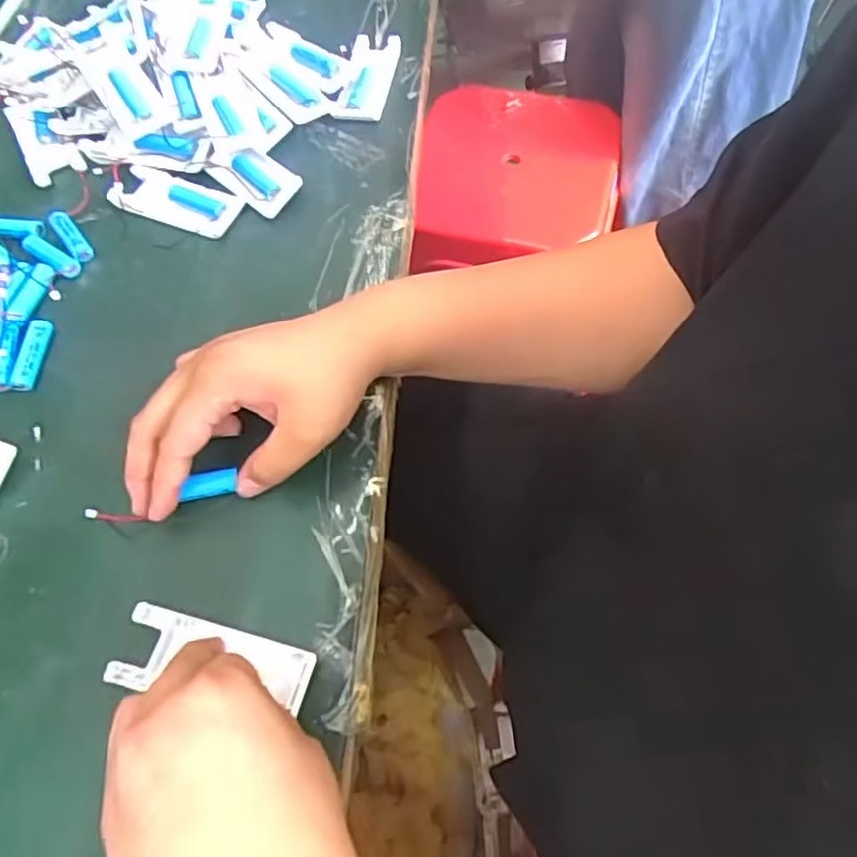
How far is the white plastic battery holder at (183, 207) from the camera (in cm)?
50.8
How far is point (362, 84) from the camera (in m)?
0.560
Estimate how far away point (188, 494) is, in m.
0.386
